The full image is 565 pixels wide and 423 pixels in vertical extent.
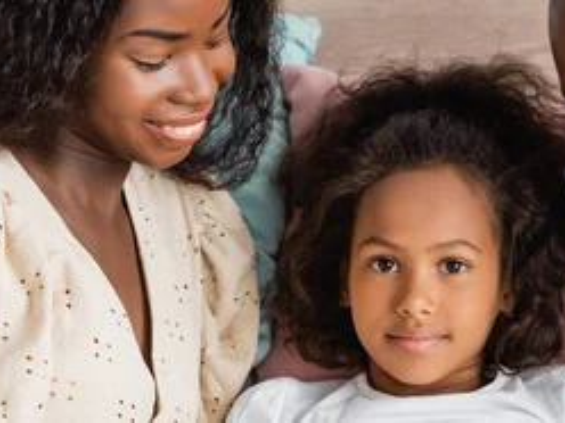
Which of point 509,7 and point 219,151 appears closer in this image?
point 219,151

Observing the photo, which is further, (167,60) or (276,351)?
(276,351)

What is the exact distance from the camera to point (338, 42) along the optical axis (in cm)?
184

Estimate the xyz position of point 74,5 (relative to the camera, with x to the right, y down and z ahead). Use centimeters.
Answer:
(-16, -16, 115)

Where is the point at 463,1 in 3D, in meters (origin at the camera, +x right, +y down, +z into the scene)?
(0.22, -0.26, 1.80)

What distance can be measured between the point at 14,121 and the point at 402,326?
0.39 m

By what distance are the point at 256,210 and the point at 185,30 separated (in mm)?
388

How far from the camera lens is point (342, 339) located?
4.81ft

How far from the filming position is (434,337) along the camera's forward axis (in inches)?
52.3

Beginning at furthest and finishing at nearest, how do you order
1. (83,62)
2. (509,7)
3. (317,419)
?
(509,7), (317,419), (83,62)

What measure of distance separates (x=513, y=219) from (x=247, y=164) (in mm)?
270

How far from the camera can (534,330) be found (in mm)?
1425

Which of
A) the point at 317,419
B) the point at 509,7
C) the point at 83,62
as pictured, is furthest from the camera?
the point at 509,7

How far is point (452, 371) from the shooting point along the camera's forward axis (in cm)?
141

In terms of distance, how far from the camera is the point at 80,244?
4.12ft

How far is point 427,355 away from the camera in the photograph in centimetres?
132

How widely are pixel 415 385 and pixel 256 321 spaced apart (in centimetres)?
17

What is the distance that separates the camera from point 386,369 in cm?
137

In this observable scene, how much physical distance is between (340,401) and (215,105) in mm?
308

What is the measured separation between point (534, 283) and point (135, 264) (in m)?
0.39

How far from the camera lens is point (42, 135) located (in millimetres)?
1237

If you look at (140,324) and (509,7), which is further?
(509,7)

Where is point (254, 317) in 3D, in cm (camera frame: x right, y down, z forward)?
(-3, 10, 145)
